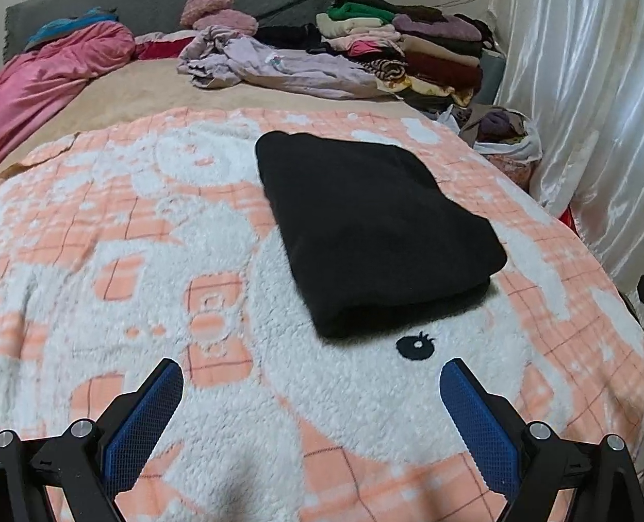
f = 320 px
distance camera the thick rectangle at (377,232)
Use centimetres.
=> About 25.0 centimetres
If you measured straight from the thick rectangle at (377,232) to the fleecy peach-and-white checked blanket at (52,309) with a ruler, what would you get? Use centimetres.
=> About 28.8 centimetres
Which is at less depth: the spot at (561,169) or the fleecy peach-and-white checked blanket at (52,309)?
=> The fleecy peach-and-white checked blanket at (52,309)
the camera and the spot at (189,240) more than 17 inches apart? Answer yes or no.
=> No
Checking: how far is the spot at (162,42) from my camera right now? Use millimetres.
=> About 1155 millimetres
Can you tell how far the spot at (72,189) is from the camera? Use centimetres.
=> About 33.0 centimetres
